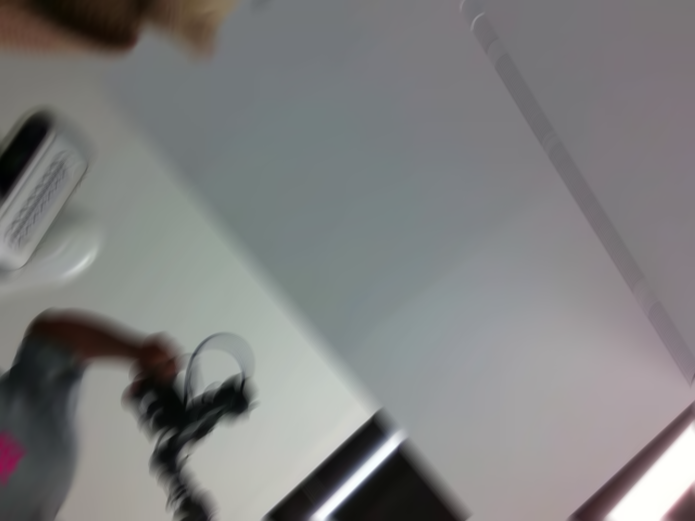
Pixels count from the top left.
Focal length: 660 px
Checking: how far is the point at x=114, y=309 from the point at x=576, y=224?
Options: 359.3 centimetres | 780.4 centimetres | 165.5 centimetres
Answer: 165.5 centimetres
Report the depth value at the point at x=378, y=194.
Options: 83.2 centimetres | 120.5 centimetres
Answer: 83.2 centimetres
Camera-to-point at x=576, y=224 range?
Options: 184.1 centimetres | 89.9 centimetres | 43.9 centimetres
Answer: 89.9 centimetres
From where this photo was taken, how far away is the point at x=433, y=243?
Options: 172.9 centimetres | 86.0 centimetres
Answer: 86.0 centimetres
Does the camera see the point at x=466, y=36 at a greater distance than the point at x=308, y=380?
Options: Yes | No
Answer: No
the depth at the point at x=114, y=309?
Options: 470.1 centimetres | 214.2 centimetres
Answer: 214.2 centimetres
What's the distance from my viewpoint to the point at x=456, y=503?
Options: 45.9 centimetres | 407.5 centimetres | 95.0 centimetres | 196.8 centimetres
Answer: 95.0 centimetres
